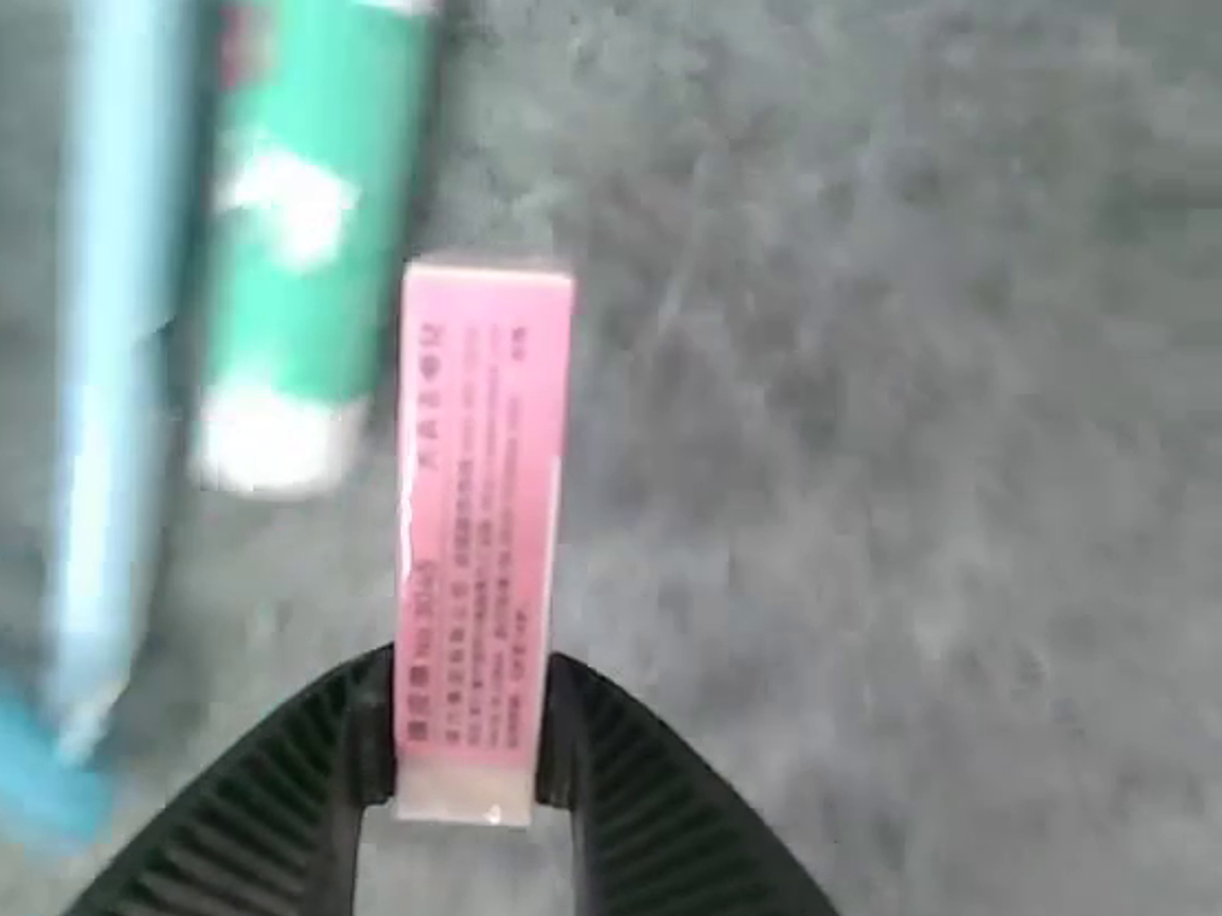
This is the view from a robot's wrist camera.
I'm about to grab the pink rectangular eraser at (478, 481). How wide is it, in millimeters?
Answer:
Roughly 17 millimeters.
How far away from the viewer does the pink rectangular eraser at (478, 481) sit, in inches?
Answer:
That's 4.1 inches.
